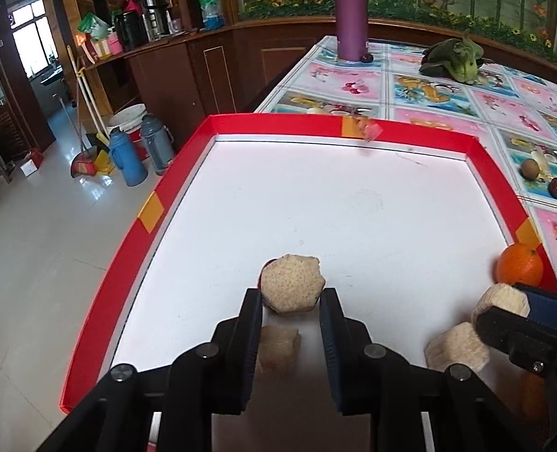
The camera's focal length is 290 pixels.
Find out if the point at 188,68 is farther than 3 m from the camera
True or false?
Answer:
false
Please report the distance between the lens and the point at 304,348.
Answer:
0.13 m
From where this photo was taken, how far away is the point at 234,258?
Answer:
0.17 m
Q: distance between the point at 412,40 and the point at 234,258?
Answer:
1.33 m
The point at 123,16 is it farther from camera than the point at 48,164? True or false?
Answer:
false
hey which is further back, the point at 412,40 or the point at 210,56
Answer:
the point at 210,56
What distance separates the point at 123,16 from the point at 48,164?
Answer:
1.85 m
